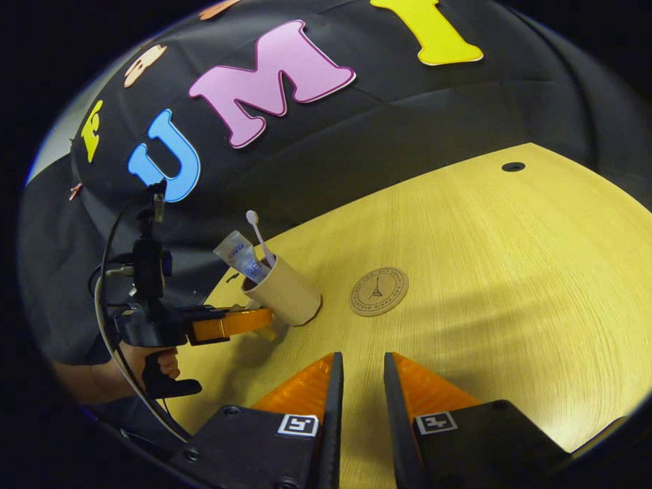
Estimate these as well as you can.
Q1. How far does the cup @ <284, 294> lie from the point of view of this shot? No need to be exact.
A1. about 31 cm

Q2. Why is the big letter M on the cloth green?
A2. The letter M is actually pink or light purple, not green.

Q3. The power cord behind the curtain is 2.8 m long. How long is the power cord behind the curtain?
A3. 2.8 m

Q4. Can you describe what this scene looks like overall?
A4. A fisheye view shows a light wooden table with a cup holding a toothbrush and a tube, next to a round brown coaster. Behind it hangs black cloth with large colorful letters on it. A gripper with orange fingers is at the bottom, and a hand holds another gripper at the left.

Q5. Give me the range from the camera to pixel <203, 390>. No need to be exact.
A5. about 32 cm

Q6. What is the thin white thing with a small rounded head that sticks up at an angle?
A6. A toothbrush

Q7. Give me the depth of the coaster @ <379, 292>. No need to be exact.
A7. about 31 cm

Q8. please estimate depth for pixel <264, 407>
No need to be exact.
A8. about 8 cm

